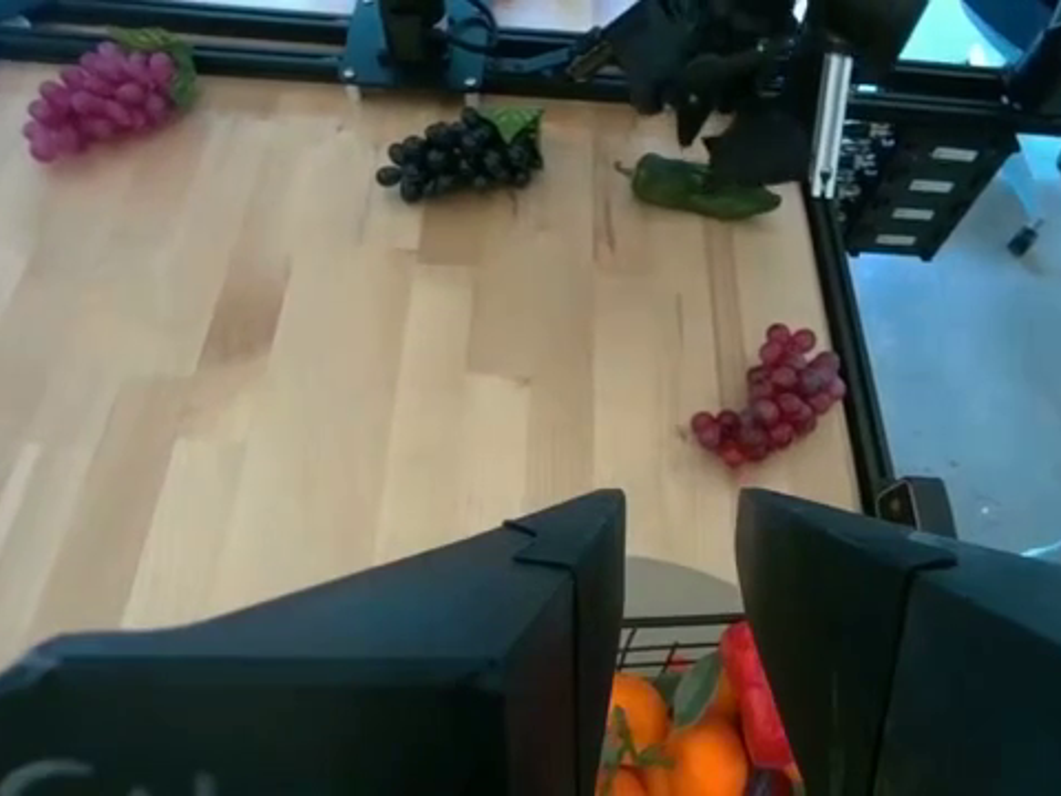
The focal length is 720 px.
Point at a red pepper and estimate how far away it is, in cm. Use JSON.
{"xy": [768, 750], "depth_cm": 31.1}
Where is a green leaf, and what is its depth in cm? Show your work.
Location: (697, 684)
Endpoints: (684, 726), (707, 654)
Span in the image = √((707 - 684)² + (726 - 654)²) = 76 px
Actual span ≈ 3.4 cm
Distance = focal length × actual span / span in the image = 720 × 3.4 / 76 = 32.2 cm
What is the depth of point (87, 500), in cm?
45.4
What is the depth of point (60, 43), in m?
0.640
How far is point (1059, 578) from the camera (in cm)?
6.2
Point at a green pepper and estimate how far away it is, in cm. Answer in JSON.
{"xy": [673, 184], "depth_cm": 63.4}
